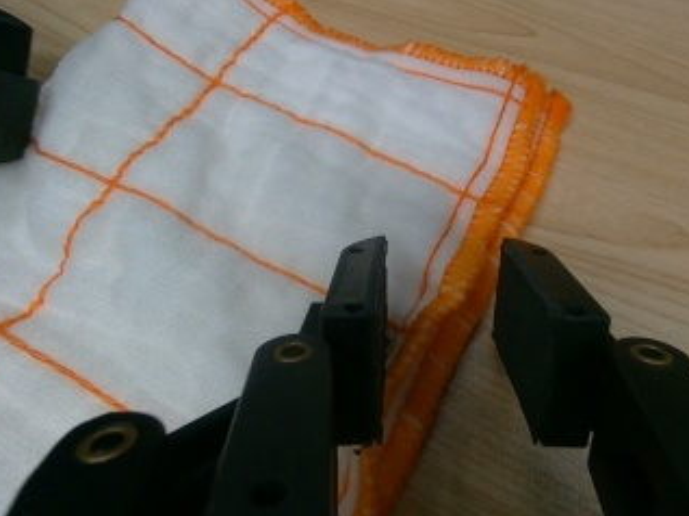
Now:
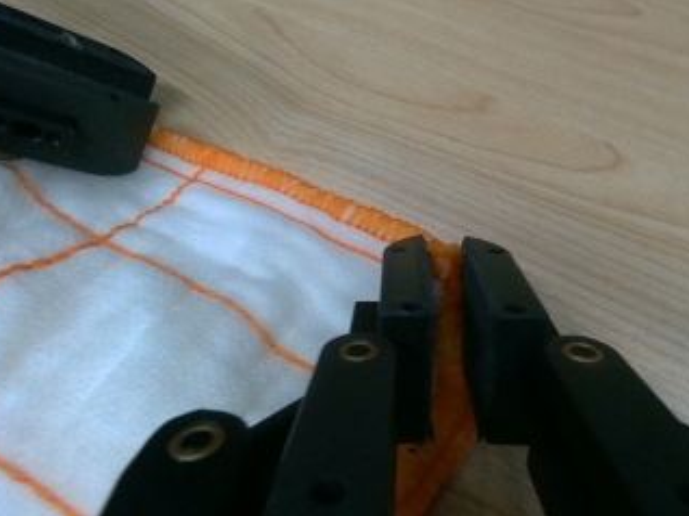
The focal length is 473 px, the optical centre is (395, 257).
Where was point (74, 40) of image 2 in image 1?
moved
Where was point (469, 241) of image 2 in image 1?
on the gripper
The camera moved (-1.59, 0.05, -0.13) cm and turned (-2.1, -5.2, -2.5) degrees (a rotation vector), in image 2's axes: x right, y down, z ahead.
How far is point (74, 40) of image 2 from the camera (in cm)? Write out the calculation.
Same point in image 1: it moved, so can't triangulate
Estimated depth ≈ 11.0 cm
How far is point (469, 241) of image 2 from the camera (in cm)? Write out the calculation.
Same point in image 1: it moves with the camera, so can't triangulate
Estimated depth ≈ 9.9 cm
